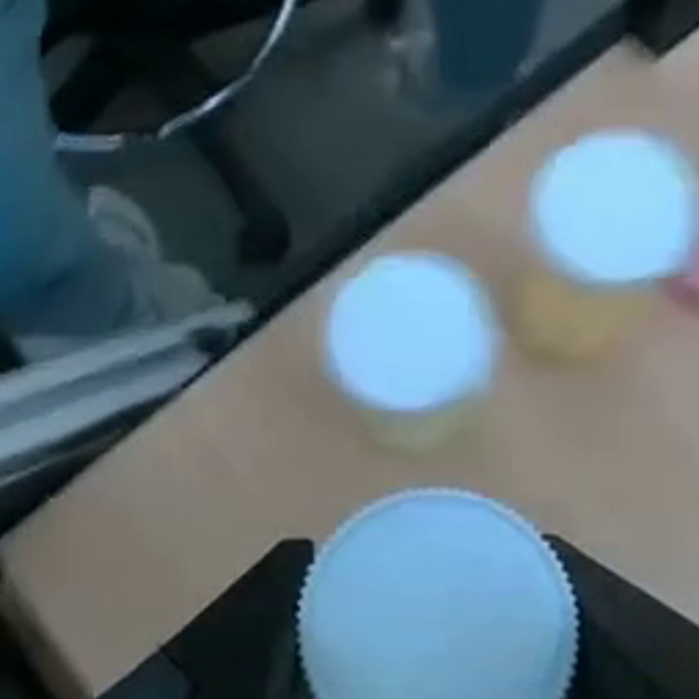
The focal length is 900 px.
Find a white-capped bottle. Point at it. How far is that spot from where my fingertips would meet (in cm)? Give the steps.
Where the fingertips would meet: pixel (412, 582), depth ≈ 10.9 cm
White-capped bottle: pixel (436, 631), depth ≈ 8.2 cm
Ahead = object depth - fingertip depth = 8.2 - 10.9 = -2.7 cm
Right of the fingertips ≈ 0.0 cm
Down from the fingertips ≈ 0.0 cm
Distance = sqrt(ahead^2 + right^2 + down^2) = sqrt((-2.7)^2 + 0.0^2 + 0.0^2) = 2.7 cm
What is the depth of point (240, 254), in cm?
93.1
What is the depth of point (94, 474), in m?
0.207
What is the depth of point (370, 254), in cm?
21.1
